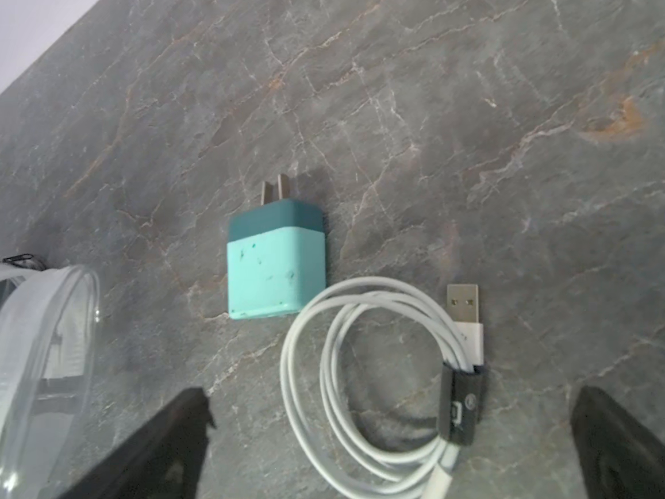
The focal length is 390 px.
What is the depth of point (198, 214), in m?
0.24
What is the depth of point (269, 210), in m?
0.17
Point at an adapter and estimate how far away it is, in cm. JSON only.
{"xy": [276, 270], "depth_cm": 16.4}
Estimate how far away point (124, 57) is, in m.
0.34
